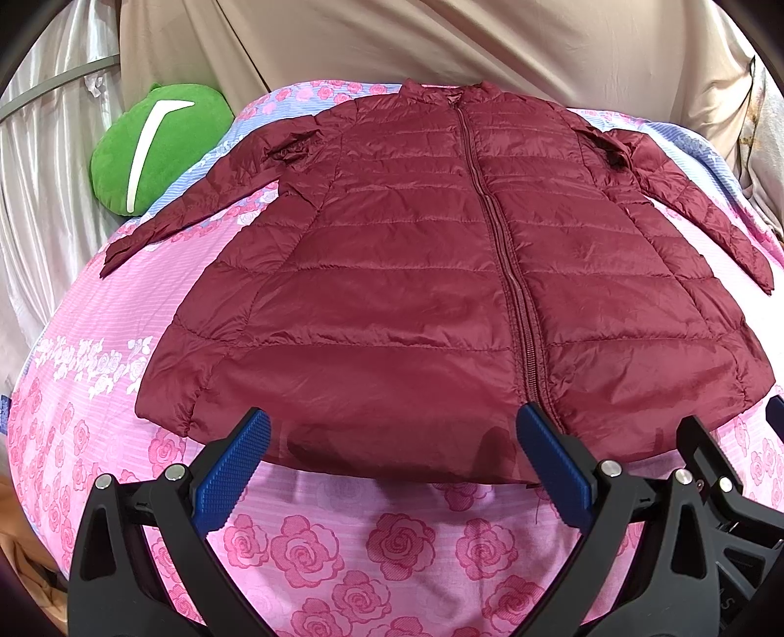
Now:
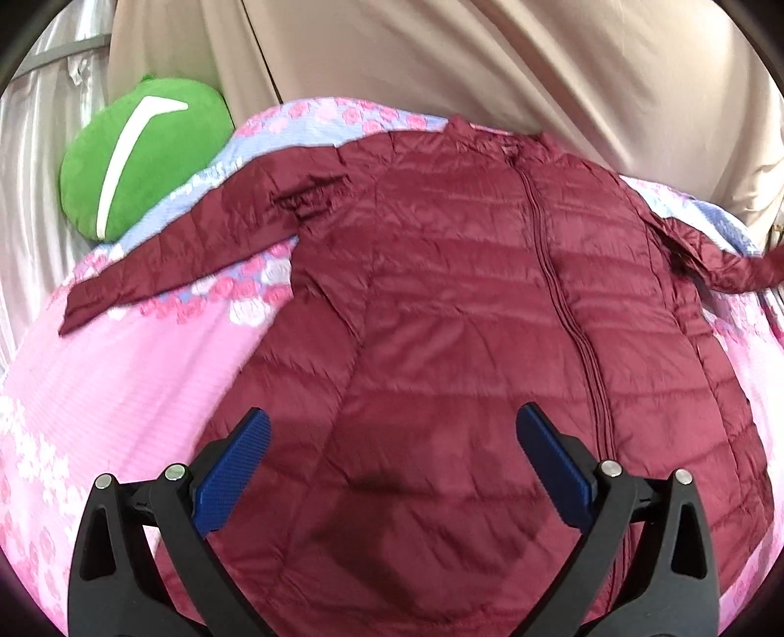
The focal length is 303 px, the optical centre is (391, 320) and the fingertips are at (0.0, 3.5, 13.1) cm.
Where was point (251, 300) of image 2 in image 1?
[252, 212]
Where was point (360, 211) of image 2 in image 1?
[329, 151]
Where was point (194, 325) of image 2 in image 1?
[212, 234]
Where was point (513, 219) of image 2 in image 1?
[446, 140]
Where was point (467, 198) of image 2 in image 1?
[410, 132]
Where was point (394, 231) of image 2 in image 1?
[353, 159]
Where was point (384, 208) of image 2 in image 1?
[347, 147]
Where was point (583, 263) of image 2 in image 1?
[507, 161]
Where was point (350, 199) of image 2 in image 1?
[322, 145]
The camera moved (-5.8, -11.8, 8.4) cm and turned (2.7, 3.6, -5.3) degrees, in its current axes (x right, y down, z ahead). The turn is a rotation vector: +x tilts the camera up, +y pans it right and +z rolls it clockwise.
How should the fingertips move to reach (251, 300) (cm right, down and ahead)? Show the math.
Match in image 1: (252, 212)
Lens distortion: too large to triangulate
Depth by eye ≈ 25.0 cm
Right of the camera ≈ -12.5 cm
Down from the camera ≈ -1.8 cm
Offset = (right, down, depth) - fingertips = (-12.5, -1.8, 25.0) - (0.0, 3.5, 13.1) = (-12.5, -5.3, 11.9) cm
If I closed now, would that point be between the fingertips? no
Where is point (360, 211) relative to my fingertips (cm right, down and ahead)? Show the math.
Match in image 1: (329, 151)
Lens distortion: too large to triangulate
Depth by eye ≈ 30.4 cm
Right of the camera ≈ -3.2 cm
Down from the camera ≈ -11.4 cm
Offset = (right, down, depth) - fingertips = (-3.2, -11.4, 30.4) - (0.0, 3.5, 13.1) = (-3.2, -14.9, 17.3) cm
If I closed now, would that point be between the fingertips? no
